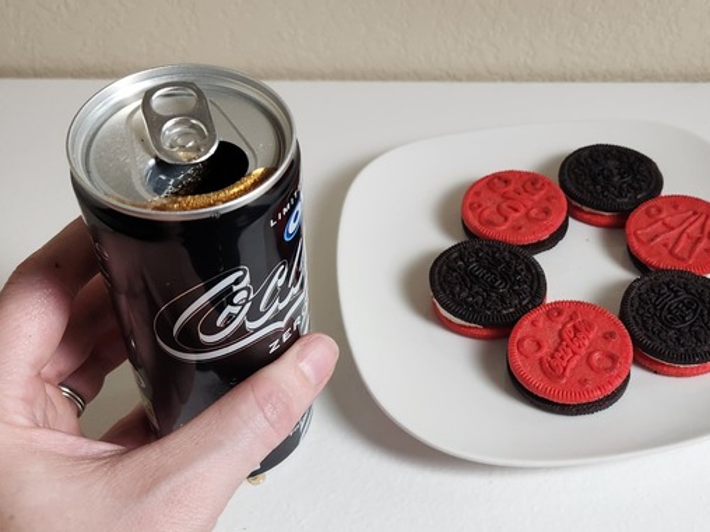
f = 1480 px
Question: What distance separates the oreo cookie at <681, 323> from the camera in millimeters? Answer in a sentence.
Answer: The oreo cookie at <681, 323> appears at a camera distance of 510 mm.

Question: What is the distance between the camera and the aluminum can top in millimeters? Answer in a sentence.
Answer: The aluminum can top has a depth from the camera of 398 mm.

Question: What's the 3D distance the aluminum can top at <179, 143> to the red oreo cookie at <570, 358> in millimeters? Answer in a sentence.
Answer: Going straight from the aluminum can top at <179, 143> to the red oreo cookie at <570, 358> covers 161 mm.

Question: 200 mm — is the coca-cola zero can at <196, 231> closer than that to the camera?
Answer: no

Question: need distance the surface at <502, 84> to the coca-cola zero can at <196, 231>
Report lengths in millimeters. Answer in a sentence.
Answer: Going straight from the surface at <502, 84> to the coca-cola zero can at <196, 231> covers 272 mm.

